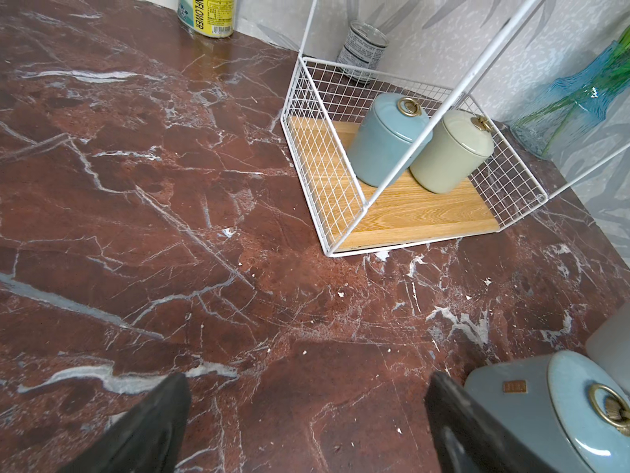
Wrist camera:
| pixel 545,418 distance from pixel 420,344 (inches) | 3.9 |
| farther item, pixel 545,418 vs pixel 420,344 | pixel 420,344 |
| pixel 530,381 vs pixel 162,414 nearer | pixel 162,414 |
